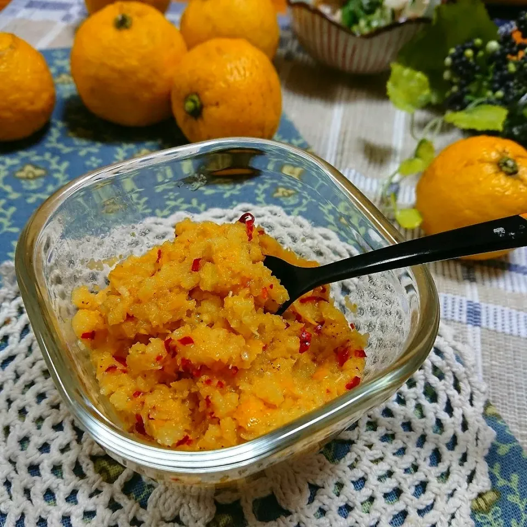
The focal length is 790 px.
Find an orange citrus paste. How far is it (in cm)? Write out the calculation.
Pixel: (213, 340)
Endpoints: (72, 320), (364, 360)
Size in pixels = √((364 − 72)² + (360 − 320)²) = 295 px
True size ≈ 10.6 cm
Distance from the camera = focal length × true size / size in pixels = 790 × 10.6 / 295 = 28.4 cm
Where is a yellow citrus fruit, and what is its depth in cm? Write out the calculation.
Pixel: (226, 91)
Endpoints: (174, 87), (280, 96)
Size in pixels = √((280 − 174)² + (96 − 87)²) = 106 px
True size ≈ 5.4 cm
Distance from the camera = focal length × true size / size in pixels = 790 × 5.4 / 106 = 40.2 cm
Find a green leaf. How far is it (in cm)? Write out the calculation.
Pixel: (478, 118)
Endpoints: (444, 119), (506, 117)
Size in pixels = √((506 − 444)² + (119 − 117)²) = 62 px
True size ≈ 3.4 cm
Distance from the camera = focal length × true size / size in pixels = 790 × 3.4 / 62 = 43.3 cm
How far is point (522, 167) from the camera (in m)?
0.364
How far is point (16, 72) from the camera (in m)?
0.398
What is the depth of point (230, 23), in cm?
43.5
